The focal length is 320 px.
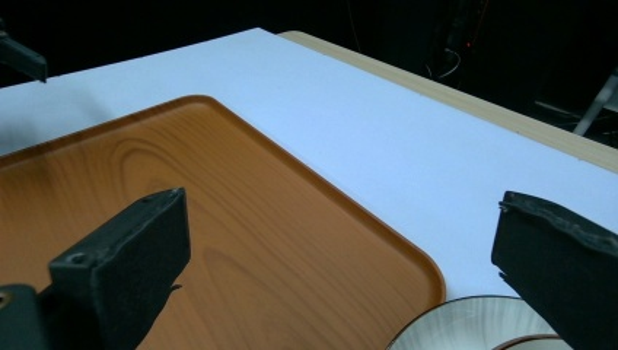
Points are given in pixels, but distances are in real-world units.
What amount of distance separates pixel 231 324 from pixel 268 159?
17.0 cm

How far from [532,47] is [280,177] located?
141.8 cm

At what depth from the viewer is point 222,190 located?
11.74 inches

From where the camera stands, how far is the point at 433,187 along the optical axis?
30.3cm

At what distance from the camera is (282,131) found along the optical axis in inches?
14.74

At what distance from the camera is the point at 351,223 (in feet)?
0.872

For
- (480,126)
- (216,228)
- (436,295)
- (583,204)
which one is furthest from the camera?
(480,126)

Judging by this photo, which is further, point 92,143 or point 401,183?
point 92,143

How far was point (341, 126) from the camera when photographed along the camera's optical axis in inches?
15.08

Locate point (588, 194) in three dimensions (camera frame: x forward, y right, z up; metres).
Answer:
(0.298, 0.265, -0.019)

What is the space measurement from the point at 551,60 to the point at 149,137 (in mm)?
1432

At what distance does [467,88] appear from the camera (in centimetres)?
157.5

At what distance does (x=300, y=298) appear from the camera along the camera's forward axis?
0.217 metres

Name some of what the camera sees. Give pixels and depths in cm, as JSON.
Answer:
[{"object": "saucer", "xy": [468, 325], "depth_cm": 18.3}]

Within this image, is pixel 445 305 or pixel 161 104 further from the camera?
pixel 161 104

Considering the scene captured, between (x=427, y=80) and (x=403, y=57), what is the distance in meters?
1.028

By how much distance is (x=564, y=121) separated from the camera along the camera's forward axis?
1494 millimetres

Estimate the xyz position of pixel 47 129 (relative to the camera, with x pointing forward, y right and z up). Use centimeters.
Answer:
(38.0, -31.6, 5.5)
